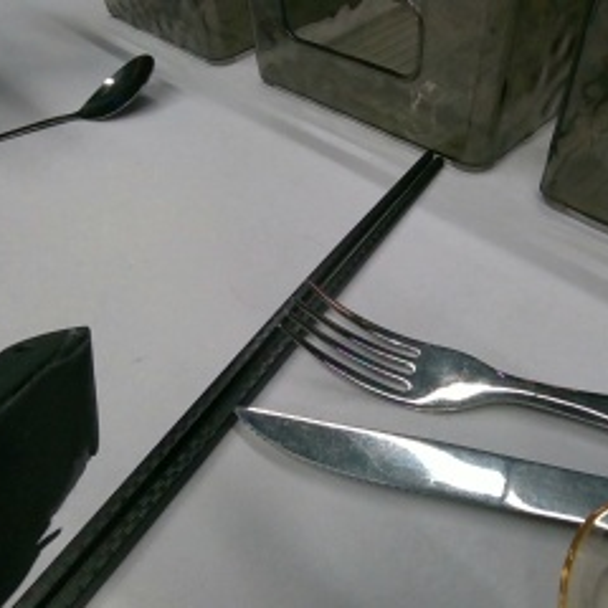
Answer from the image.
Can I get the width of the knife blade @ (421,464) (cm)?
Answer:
Around 1.4 centimetres across.
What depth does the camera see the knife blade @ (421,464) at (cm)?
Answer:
It's roughly 14.6 centimetres from the lens.
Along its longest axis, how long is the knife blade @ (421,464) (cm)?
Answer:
Best guess, 9.2 centimetres.
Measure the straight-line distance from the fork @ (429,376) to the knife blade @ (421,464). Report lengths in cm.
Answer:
My estimate is 2.9 centimetres.
